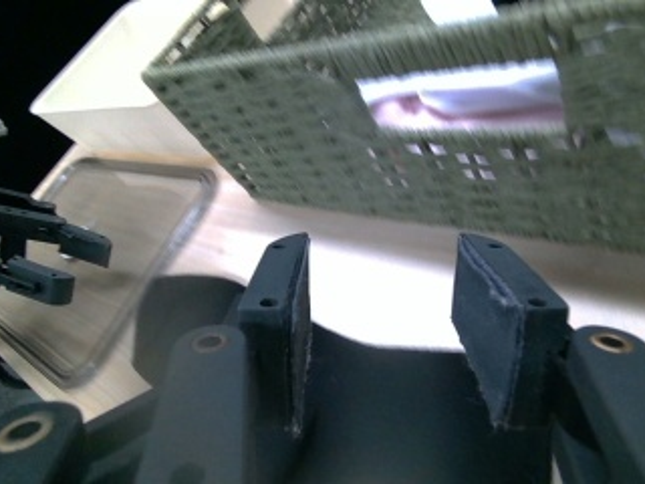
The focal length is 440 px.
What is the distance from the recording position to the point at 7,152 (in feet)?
4.013

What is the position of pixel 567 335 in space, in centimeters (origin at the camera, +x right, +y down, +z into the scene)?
(4.1, 1.6, 7.0)

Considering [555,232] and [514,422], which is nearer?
[514,422]

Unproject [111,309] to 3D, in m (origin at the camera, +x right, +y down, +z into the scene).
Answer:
(-0.167, 0.054, 0.357)

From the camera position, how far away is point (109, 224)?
436mm

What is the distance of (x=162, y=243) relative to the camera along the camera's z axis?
0.373 meters

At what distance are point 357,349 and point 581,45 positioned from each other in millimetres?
162

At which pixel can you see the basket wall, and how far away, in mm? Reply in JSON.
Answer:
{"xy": [525, 152], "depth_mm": 166}

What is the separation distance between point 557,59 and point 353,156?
0.370 ft

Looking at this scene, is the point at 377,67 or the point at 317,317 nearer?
the point at 377,67

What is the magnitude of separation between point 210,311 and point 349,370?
0.116 m

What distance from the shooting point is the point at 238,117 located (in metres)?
0.249

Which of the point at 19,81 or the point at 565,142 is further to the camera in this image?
the point at 19,81

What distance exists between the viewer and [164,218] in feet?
1.287

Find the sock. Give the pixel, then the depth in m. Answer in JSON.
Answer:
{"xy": [371, 404], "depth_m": 0.202}

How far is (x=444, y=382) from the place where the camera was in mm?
192

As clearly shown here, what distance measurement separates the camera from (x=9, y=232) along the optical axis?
339 millimetres

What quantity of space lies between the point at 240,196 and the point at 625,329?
0.272m

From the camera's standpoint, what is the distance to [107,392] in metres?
0.307
